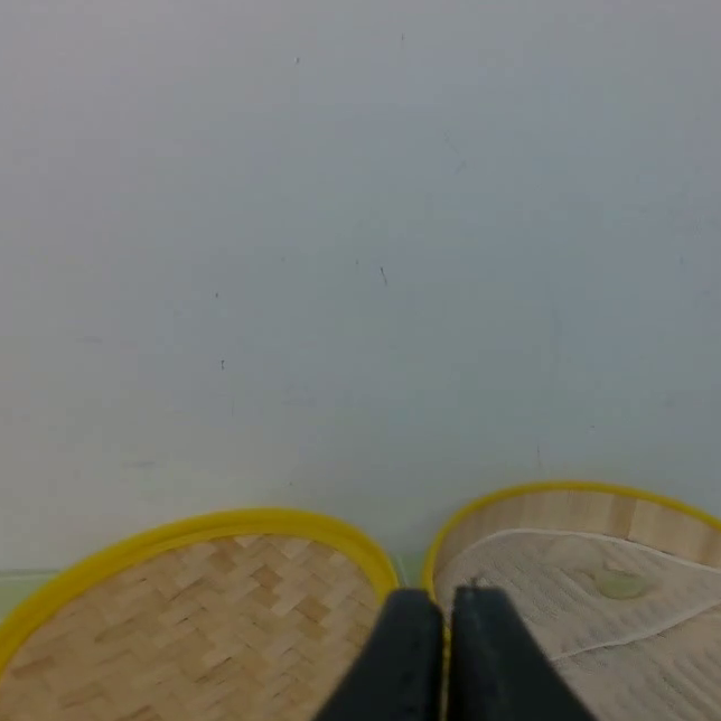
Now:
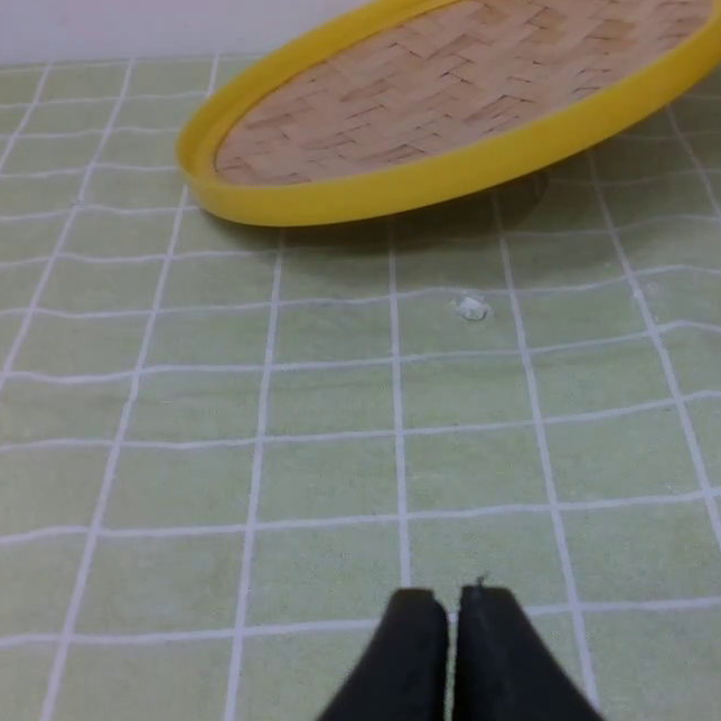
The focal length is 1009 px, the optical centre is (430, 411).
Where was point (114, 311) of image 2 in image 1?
out of view
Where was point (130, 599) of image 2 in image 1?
out of view
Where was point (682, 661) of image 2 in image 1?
out of view
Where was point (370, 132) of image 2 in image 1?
[119, 684]
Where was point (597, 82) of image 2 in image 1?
[298, 670]
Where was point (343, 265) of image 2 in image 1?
out of view
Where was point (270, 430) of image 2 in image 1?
out of view
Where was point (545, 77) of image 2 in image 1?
[261, 646]
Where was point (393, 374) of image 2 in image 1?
out of view
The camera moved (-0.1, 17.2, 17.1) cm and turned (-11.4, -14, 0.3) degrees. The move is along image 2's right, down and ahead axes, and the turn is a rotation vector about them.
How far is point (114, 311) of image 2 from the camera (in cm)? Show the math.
In image 1: out of view, so can't triangulate
Depth ≈ 40.5 cm
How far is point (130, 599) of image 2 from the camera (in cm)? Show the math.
In image 1: out of view, so can't triangulate
Depth ≈ 29.6 cm
